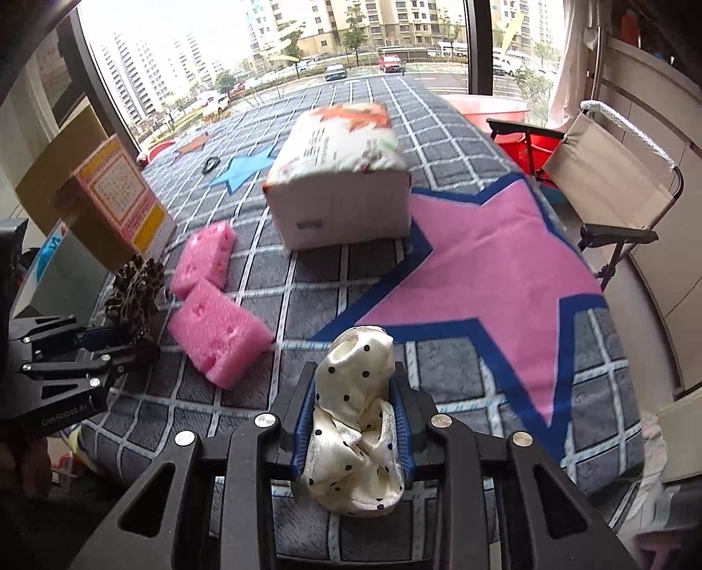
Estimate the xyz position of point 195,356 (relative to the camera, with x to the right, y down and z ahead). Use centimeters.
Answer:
(-9.6, 3.5, 14.3)

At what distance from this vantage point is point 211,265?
185mm

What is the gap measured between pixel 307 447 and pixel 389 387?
0.040 meters

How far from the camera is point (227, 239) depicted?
0.215 metres

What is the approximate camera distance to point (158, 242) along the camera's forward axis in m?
0.246

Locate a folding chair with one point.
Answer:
(610, 184)

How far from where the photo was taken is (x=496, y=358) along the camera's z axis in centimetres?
12.8

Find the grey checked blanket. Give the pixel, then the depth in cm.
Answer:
(351, 281), 18.0 cm

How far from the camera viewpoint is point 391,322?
0.516 ft

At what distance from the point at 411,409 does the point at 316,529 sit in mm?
83

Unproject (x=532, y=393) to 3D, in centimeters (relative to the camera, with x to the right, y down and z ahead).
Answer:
(9.2, 4.8, 11.1)

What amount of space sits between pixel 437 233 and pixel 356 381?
0.436ft

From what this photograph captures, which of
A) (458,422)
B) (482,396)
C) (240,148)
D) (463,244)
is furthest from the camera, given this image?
(240,148)

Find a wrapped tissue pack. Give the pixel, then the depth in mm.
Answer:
[338, 176], 150 mm

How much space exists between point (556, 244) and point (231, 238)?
0.864 ft

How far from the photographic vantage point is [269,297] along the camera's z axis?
18.3 cm

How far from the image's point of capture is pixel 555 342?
0.119 metres

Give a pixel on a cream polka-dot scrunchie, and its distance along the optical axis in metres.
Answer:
(356, 421), 0.094 metres

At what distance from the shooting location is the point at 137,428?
5.35 inches

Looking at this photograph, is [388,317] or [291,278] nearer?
[388,317]

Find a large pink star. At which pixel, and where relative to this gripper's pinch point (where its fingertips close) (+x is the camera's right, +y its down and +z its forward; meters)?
[483, 263], offset (0.084, -0.060, 0.032)

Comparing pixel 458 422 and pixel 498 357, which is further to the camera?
pixel 498 357
